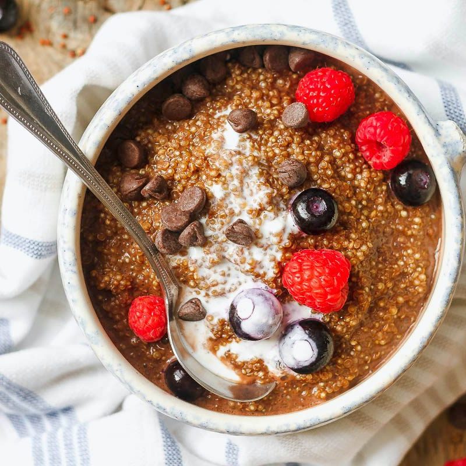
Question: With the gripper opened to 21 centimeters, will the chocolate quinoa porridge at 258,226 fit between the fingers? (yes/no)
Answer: Yes

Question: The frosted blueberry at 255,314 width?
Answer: 1.6 centimeters

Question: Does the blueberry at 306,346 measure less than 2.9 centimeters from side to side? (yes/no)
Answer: Yes

